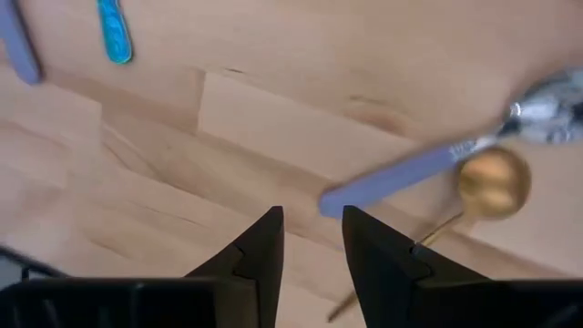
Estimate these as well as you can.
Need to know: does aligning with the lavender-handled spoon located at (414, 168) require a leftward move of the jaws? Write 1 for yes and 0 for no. 0
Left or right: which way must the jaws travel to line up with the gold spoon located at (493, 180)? The gold spoon located at (493, 180)? right.
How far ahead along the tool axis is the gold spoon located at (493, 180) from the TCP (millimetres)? Roughly 53 millimetres.
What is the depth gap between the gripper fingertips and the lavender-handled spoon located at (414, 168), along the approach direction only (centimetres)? About 6.5 centimetres, forward only.
